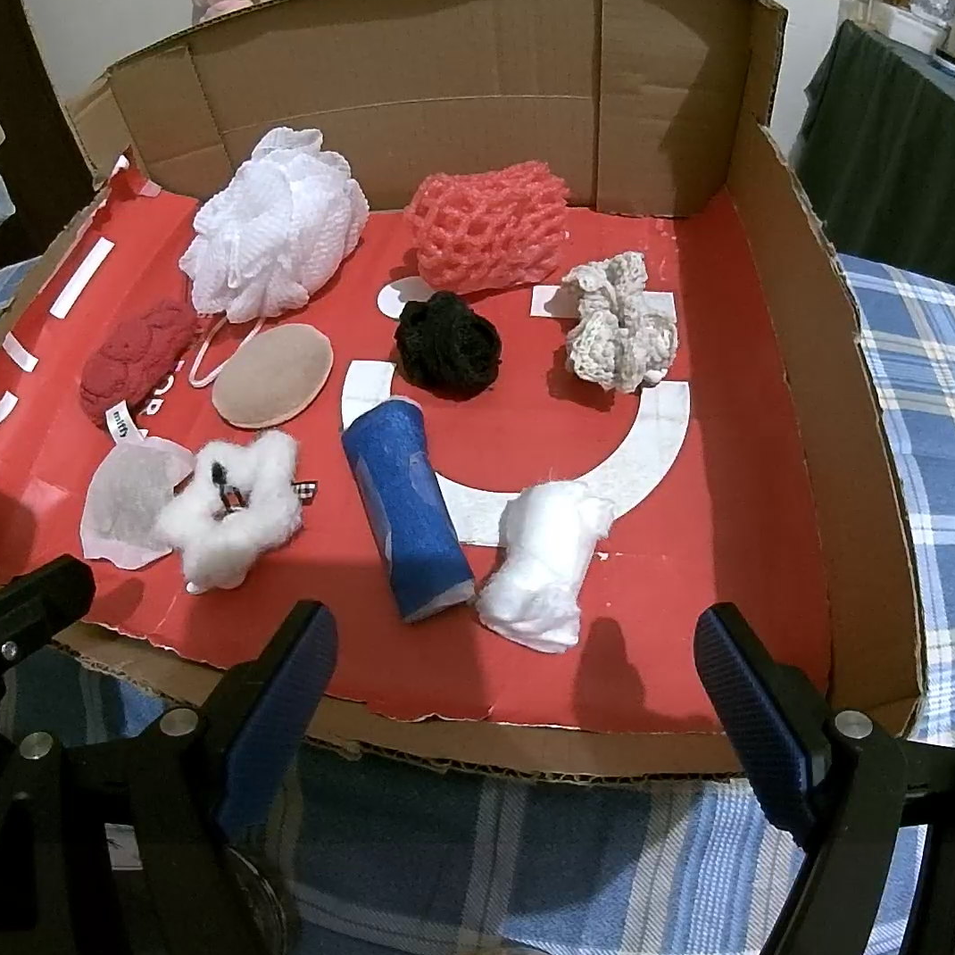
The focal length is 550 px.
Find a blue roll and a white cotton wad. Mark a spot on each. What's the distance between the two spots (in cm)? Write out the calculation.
Blue roll: pixel (385, 444), depth ~ 18.1 cm
White cotton wad: pixel (553, 524), depth ~ 15.9 cm
Gap in the image plane ~ 6.0 cm
Depth gap = 18.1 - 15.9 = 2.2 cm
Total distance = sqrt(gap in the image plane**2 + depth gap**2) = sqrt(6.0**2 + 2.2**2) = 6.4 cm
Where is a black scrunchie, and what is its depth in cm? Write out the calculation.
Position in the image: (450, 346)
Edge pixels: (395, 335), (500, 348)
Size in pixels = sqrt((500 - 395)**2 + (348 - 335)**2) = 106 px
Real size ~ 3.9 cm
Distance from the camera = focal length * real size / size in pixels = 550 * 3.9 / 106 = 20.2 cm
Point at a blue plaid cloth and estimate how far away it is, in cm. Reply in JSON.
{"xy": [652, 886], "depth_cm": 12.0}
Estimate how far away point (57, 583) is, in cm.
10.8
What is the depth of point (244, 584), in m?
0.172
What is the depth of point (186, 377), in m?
0.229
